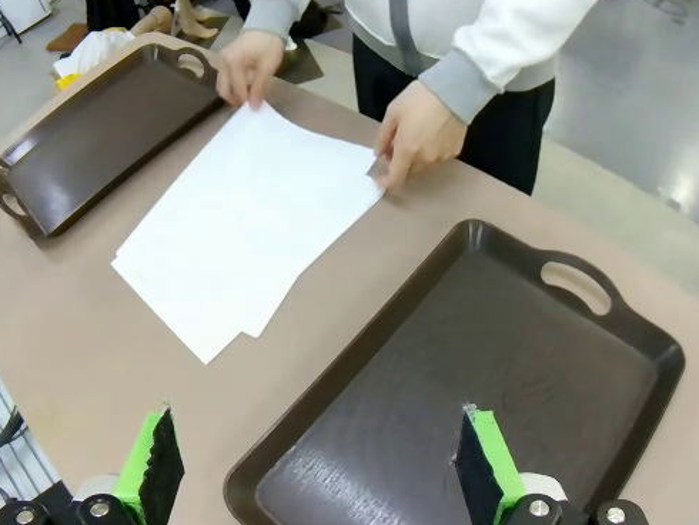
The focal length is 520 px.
Query: Is the spot at pixel (365,33) nearer the camera than the spot at pixel (425,236), or is it the reverse?
Result: The spot at pixel (425,236) is nearer the lens.
Query: The spot at pixel (186,340) closer than the spot at pixel (644,240)? True or false?
Result: true
Query: Depth estimate for the spot at pixel (430,196), please.
Result: It's roughly 61.3 centimeters from the lens.
Query: Quick one: how much further out is the spot at pixel (127,150) than the spot at pixel (475,343)?
Result: I'd say 22.6 centimeters.
